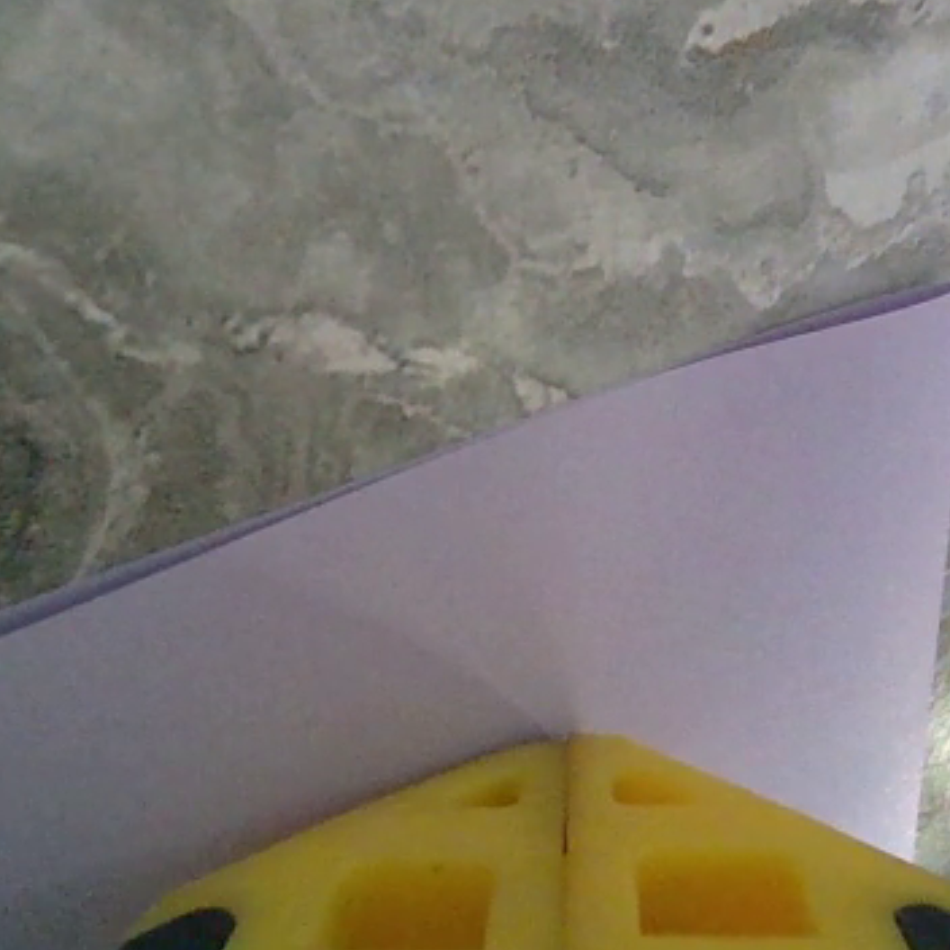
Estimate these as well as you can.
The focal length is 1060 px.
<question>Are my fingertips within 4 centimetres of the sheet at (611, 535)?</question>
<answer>yes</answer>
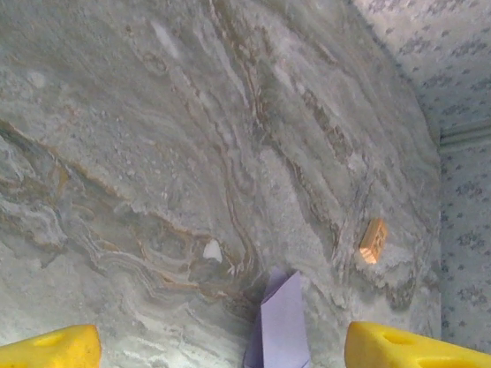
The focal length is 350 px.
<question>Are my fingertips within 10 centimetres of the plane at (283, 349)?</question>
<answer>no</answer>
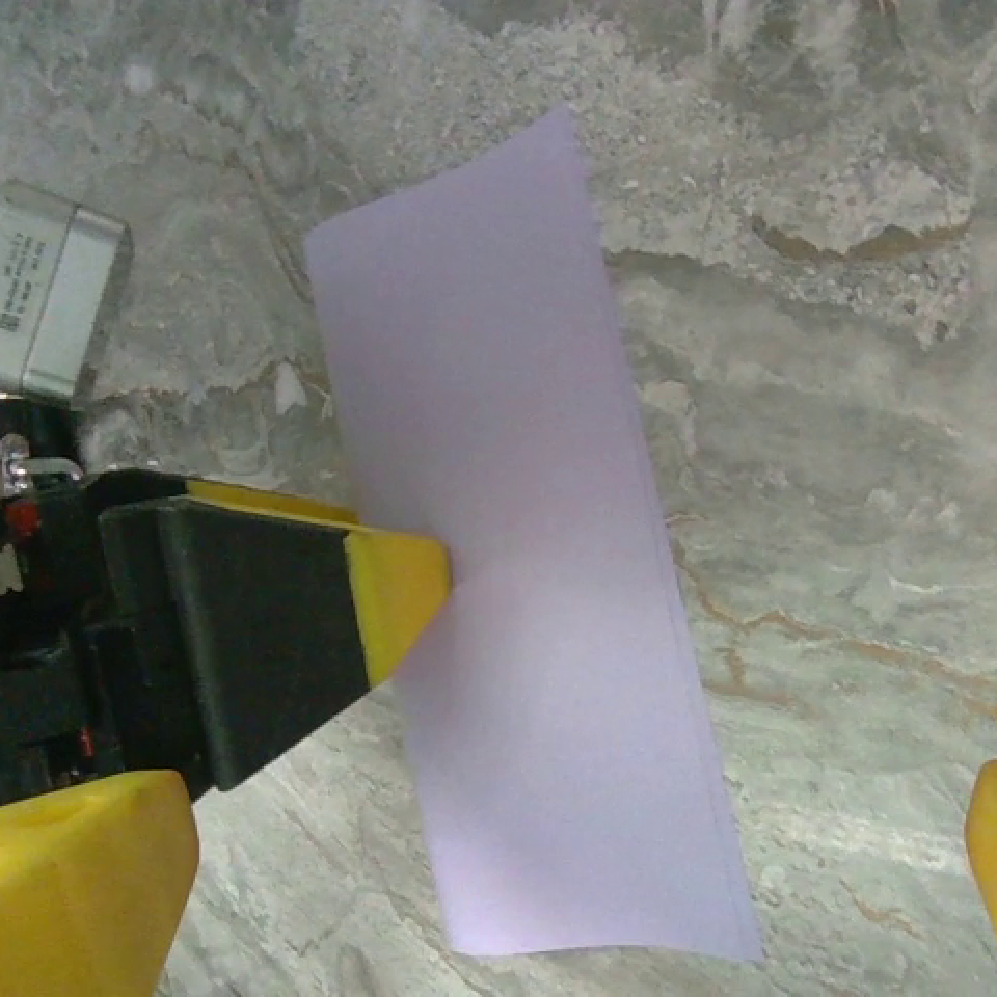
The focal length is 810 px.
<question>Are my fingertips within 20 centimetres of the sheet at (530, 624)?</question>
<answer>yes</answer>
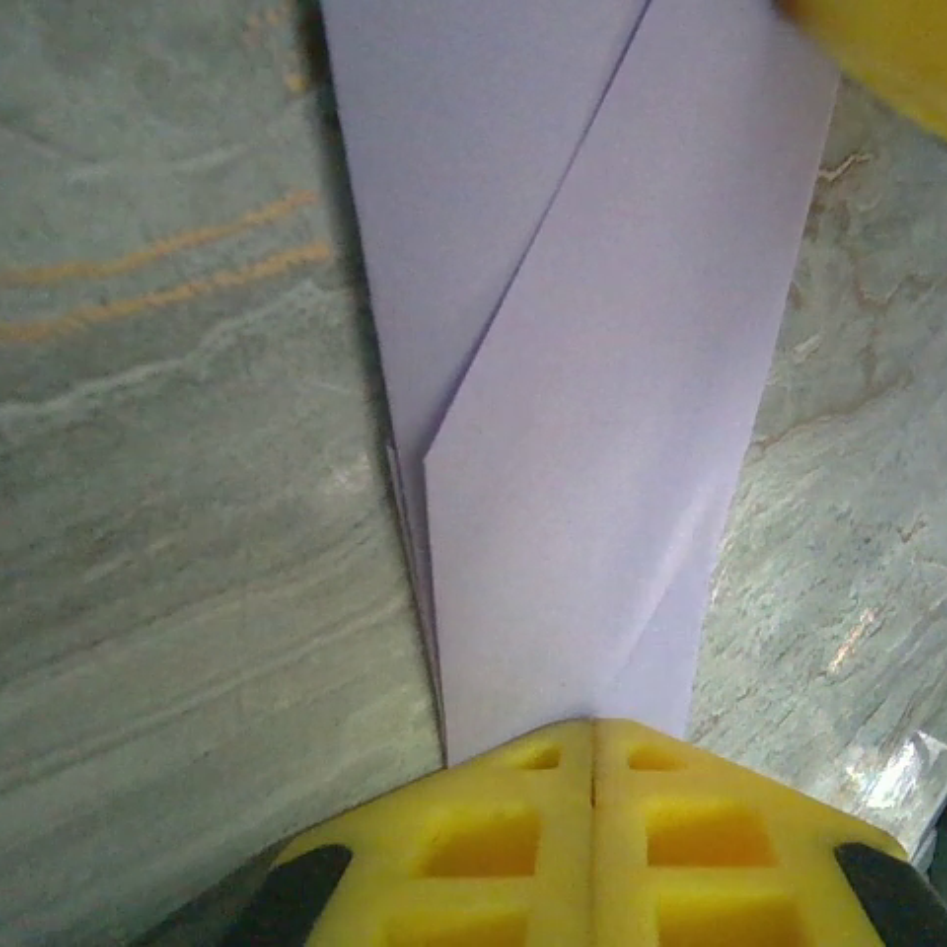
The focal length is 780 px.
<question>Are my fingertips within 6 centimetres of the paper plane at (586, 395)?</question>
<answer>yes</answer>
